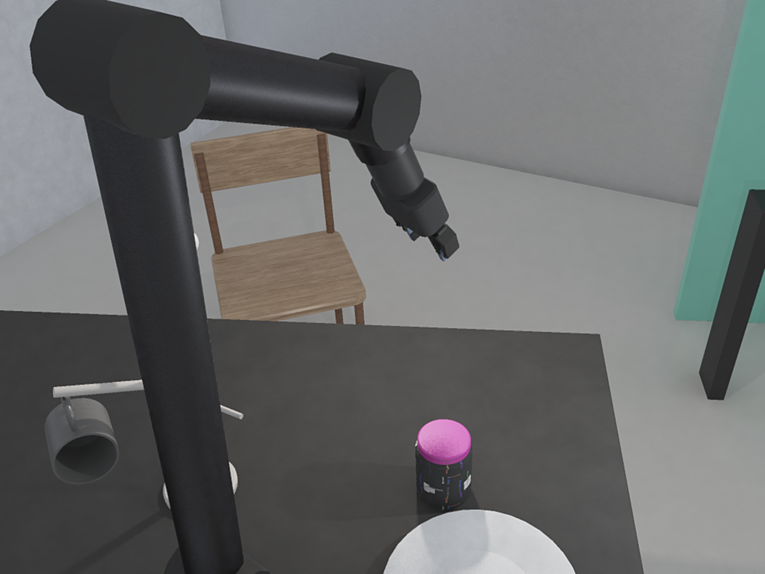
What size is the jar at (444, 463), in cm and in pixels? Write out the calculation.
Physical size ≈ 13.2 cm
Edge pixels: (444, 419), (444, 509)
Size in the image = 509 - 419 = 90 px
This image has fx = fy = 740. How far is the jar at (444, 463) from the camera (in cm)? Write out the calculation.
Distance = focal length * physical size / size in the image = 740 * 13.2 / 90 = 108.5 cm
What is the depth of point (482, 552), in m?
1.039
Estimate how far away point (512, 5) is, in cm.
338.2
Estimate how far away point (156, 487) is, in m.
1.162
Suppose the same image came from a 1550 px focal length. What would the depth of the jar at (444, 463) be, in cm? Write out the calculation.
Distance = focal length * physical size / size in the image = 1550 * 13.2 / 90 = 227.3 cm
